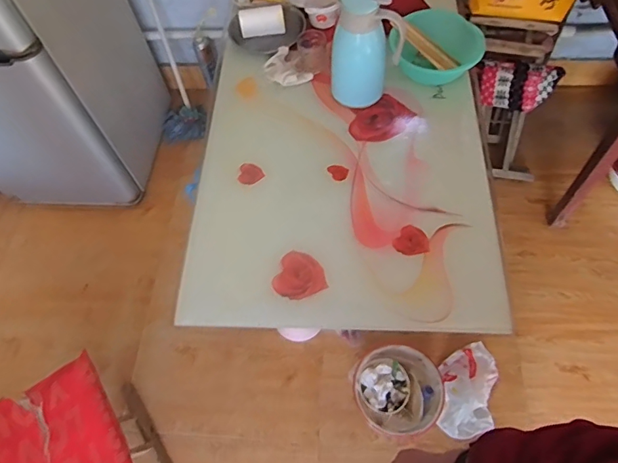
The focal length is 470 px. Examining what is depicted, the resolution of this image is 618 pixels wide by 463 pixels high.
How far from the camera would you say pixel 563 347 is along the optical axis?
146.7 centimetres

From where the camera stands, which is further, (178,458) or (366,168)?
(178,458)

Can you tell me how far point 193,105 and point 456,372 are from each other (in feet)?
4.943

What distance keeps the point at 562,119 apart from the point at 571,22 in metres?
0.367

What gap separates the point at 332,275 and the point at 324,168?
29.7 cm

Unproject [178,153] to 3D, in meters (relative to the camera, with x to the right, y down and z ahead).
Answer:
(-0.619, -0.368, 2.205)

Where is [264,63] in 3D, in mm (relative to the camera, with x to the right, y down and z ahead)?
(-131, -497, 1382)

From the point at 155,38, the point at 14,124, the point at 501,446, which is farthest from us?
the point at 155,38

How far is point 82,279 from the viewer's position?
73.59 inches

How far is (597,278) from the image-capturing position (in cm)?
159.5

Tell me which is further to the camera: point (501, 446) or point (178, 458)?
point (178, 458)

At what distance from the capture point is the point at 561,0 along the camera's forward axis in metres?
1.452

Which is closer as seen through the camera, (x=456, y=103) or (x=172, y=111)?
(x=456, y=103)

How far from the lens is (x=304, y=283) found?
41.71 inches

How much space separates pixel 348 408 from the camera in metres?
1.432

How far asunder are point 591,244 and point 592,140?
0.544 meters

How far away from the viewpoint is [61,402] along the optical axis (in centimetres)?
121.2

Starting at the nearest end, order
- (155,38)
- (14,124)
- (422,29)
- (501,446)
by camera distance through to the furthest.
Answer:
(501,446), (422,29), (14,124), (155,38)

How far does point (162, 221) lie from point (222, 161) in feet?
2.894

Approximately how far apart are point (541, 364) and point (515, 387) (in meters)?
0.116

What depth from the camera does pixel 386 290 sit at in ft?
3.395

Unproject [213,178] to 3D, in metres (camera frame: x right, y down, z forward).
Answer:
(-0.248, -0.137, 1.210)

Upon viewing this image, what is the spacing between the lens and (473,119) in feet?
4.057
